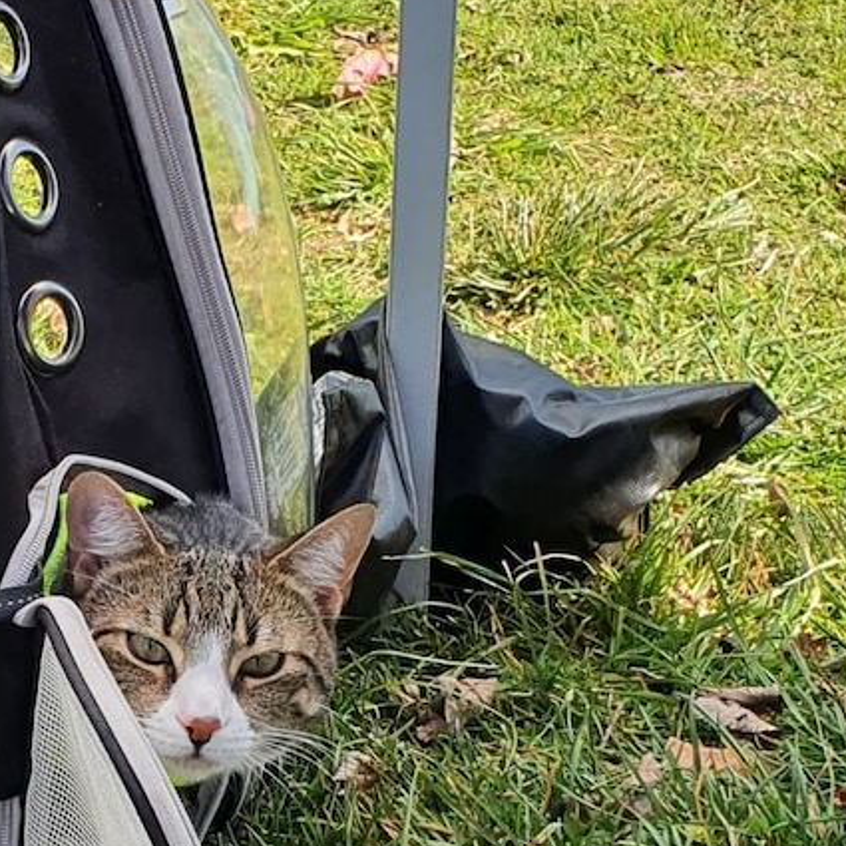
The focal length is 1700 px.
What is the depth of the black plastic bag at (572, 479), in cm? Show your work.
Opposite edges: (318, 518), (764, 391)
Actual size ≈ 39.3 cm
Apparent size = √((764 − 318)² + (518 − 391)²) = 464 px
Depth = focal length × actual size ÷ apparent size = 1700 × 39.3 ÷ 464 = 144.0 cm
